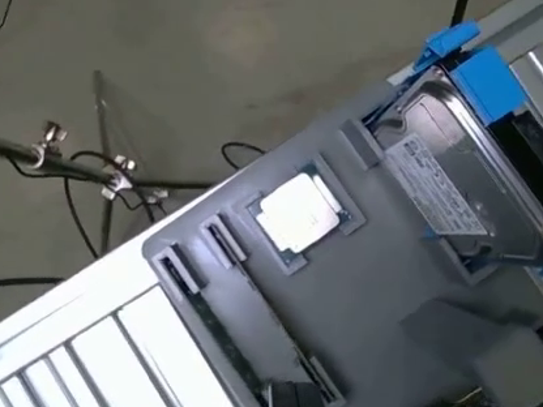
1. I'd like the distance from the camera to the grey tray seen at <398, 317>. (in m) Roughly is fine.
0.35
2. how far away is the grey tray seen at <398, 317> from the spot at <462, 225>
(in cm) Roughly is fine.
10
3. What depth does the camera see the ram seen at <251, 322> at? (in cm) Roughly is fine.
35
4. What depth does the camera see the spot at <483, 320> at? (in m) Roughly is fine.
0.26
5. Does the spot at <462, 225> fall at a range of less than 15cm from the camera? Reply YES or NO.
NO
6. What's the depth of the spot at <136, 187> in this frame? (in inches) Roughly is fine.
34
